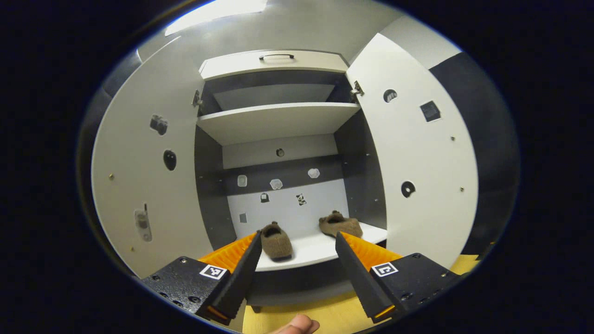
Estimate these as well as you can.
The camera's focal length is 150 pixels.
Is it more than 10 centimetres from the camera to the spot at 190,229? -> yes
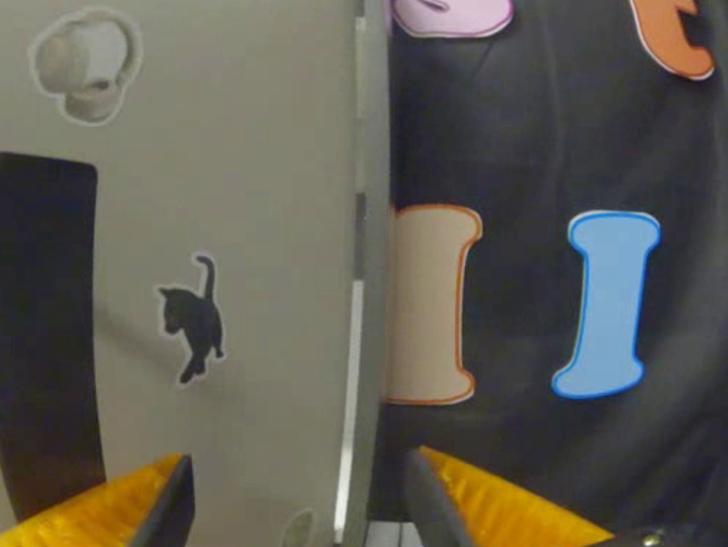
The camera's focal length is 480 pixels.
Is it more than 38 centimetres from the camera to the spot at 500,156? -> yes
